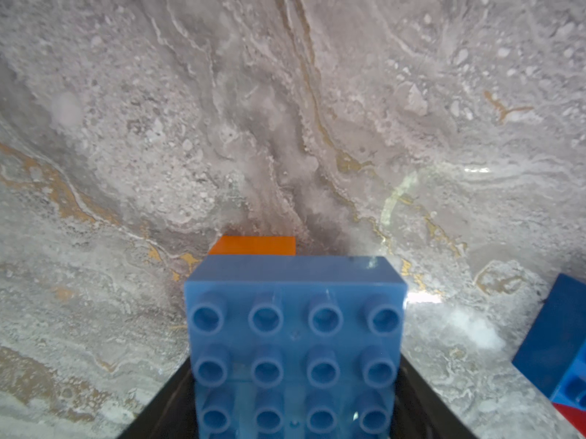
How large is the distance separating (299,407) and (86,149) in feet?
0.389

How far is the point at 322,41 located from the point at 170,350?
0.142m

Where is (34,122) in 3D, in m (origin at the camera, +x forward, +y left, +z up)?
(0.096, 0.100, 0.035)

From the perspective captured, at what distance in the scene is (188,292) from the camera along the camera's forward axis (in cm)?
7.0

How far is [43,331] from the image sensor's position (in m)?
0.118

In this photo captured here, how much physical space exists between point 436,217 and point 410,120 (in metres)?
0.040

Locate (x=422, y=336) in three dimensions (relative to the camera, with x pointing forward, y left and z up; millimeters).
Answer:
(118, -62, -52)

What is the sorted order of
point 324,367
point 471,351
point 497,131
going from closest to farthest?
point 324,367
point 497,131
point 471,351

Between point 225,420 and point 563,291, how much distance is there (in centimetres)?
14.6

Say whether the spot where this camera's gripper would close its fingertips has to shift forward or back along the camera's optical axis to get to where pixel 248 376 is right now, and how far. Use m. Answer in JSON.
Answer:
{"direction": "back", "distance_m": 0.021}

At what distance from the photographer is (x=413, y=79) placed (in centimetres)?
9.2

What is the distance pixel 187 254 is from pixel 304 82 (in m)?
0.082

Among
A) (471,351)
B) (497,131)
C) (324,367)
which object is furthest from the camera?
(471,351)

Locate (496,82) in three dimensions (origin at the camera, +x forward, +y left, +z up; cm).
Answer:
(9.2, -7.7, 4.9)

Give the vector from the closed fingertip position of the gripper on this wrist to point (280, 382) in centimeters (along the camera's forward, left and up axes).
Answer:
(-2.5, 0.5, 0.6)

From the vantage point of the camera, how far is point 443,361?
121mm

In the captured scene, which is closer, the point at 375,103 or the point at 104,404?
the point at 375,103

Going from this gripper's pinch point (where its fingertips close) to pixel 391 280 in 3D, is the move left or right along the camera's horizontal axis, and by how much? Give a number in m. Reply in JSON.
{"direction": "right", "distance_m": 0.027}

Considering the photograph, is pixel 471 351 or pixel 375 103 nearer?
pixel 375 103

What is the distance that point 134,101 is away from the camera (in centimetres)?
9.4

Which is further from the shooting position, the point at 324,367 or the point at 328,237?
the point at 328,237

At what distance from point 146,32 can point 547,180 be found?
16.6cm

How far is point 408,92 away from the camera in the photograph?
0.093 m

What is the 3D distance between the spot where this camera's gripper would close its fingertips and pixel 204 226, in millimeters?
61

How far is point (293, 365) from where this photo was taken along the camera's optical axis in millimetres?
74

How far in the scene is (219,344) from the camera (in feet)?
0.237

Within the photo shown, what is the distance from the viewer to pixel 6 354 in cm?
12.1
